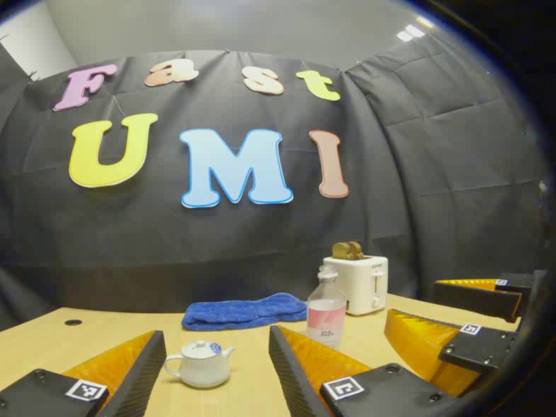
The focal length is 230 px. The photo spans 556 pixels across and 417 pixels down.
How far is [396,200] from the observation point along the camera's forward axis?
3.103 feet

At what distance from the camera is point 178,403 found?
171mm

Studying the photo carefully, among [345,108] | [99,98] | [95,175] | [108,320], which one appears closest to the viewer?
[108,320]

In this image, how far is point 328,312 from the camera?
0.296 m

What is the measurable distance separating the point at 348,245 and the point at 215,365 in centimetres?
52.9

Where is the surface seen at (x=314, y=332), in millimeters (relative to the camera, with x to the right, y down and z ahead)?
(68, 205, 292)

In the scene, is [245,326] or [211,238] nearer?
[245,326]

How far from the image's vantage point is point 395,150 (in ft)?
3.133

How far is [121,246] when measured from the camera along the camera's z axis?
1.895 feet

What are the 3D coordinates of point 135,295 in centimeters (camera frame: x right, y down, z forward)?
(-44.1, 31.3, 56.1)

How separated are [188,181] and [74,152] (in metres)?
0.490

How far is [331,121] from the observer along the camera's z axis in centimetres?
97.3

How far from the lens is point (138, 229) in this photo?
2.001 feet

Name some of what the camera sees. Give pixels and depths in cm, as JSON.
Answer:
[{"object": "blue-patterned lid", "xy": [202, 348], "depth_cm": 25.6}, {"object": "bottle", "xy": [326, 307], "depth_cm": 29.9}, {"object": "folded blue towel", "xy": [243, 310], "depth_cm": 58.1}]

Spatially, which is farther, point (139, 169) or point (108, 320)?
point (139, 169)

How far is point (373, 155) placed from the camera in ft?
3.163

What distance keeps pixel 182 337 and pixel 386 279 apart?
56.7 centimetres

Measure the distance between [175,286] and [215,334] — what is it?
250mm
